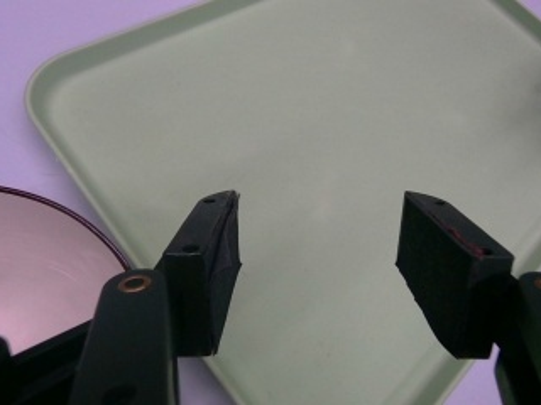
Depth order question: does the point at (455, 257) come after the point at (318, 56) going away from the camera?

no

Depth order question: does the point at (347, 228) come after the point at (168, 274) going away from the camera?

yes

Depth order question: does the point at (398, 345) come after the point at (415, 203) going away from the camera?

yes

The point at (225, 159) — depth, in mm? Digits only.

213

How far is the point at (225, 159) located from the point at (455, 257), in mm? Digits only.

157

